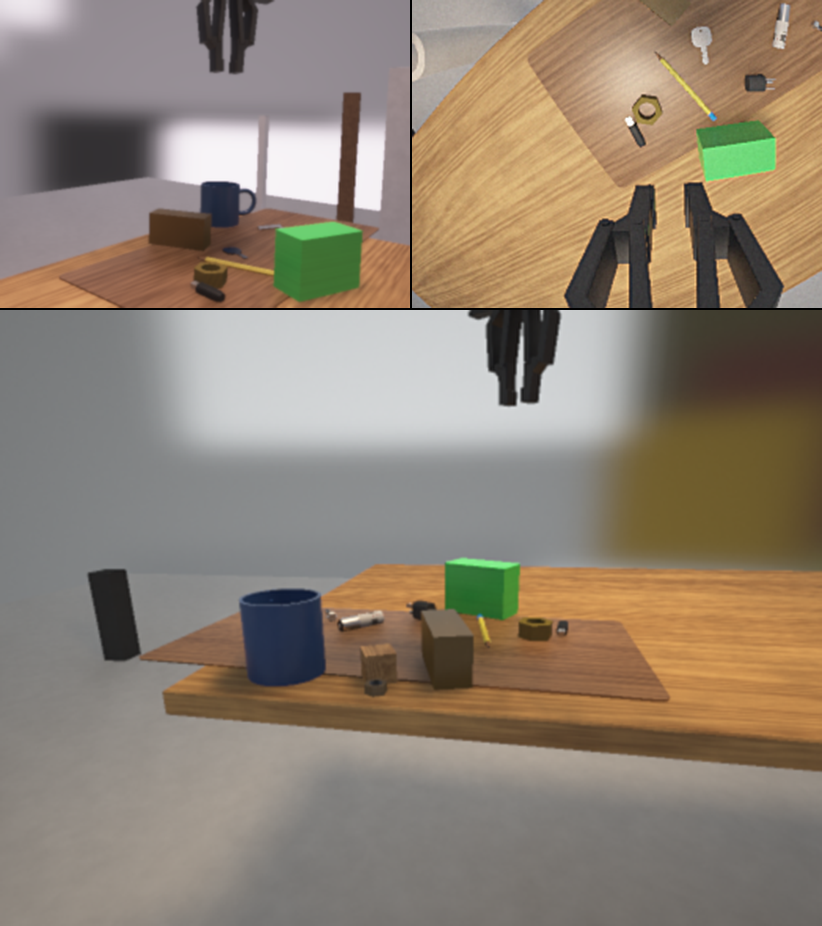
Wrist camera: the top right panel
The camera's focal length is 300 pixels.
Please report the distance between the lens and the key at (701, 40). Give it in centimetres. About 37.5 centimetres.
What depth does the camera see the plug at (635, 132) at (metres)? About 0.437 metres.
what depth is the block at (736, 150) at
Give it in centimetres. About 36.3 centimetres.
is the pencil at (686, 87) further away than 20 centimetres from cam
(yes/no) Yes.
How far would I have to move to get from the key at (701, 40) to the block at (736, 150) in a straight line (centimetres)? About 16.0 centimetres.
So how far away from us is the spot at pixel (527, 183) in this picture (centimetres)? About 52.4 centimetres.
